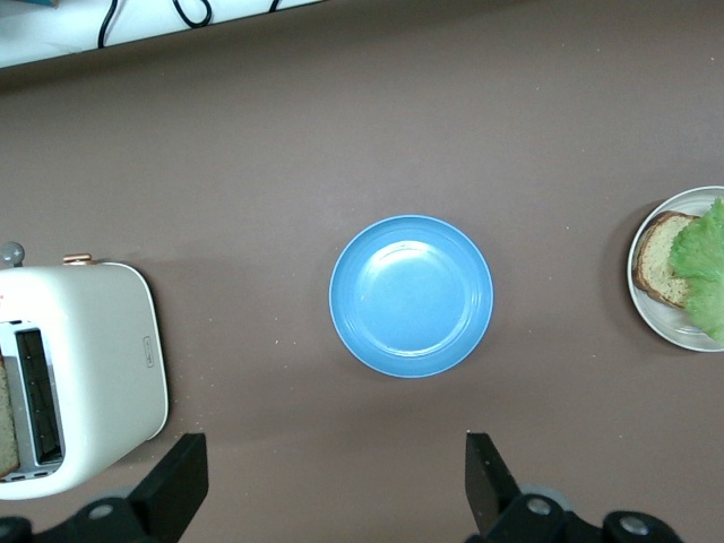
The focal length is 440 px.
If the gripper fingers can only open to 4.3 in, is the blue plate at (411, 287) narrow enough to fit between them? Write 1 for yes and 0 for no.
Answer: 0
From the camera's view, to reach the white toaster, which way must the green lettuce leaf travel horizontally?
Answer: Left
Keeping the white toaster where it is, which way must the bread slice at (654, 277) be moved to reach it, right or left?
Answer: Left
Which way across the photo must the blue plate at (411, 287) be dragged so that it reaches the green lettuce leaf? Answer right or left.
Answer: Right
